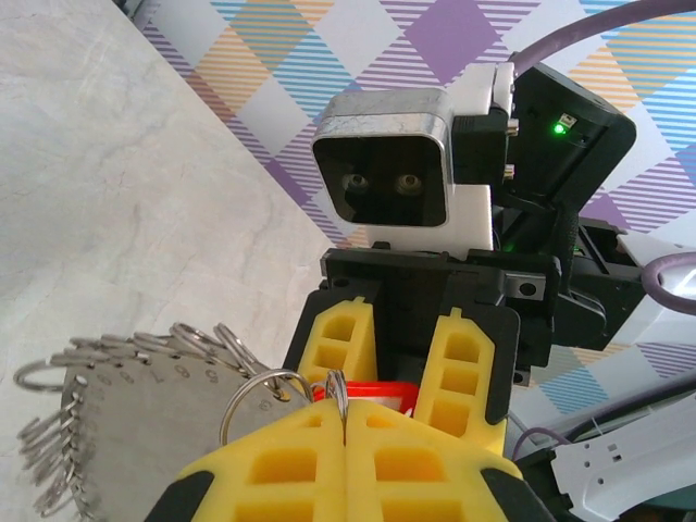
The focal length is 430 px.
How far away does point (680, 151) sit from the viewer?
55.8cm

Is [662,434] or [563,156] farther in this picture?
[662,434]

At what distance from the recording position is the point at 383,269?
0.167 meters

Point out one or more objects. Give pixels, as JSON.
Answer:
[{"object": "keyring", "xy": [83, 357]}]

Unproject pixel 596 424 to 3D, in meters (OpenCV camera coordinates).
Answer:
(0.462, 0.295, 0.767)

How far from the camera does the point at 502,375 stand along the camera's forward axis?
4.97 inches

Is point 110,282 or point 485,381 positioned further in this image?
point 110,282

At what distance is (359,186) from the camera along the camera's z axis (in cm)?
14.7

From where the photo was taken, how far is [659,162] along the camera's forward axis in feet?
1.866

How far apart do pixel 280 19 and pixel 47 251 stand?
448mm

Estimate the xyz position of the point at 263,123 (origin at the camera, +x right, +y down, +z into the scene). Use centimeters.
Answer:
(-12.2, -21.6, 66.4)

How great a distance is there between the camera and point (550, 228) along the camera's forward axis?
0.218 meters

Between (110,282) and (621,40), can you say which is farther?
(621,40)

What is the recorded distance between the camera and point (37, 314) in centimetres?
28.7

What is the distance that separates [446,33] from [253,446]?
1.977ft

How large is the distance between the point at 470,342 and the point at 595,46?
0.556m

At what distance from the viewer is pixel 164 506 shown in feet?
0.184

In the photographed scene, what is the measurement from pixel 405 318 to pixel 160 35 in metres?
0.656
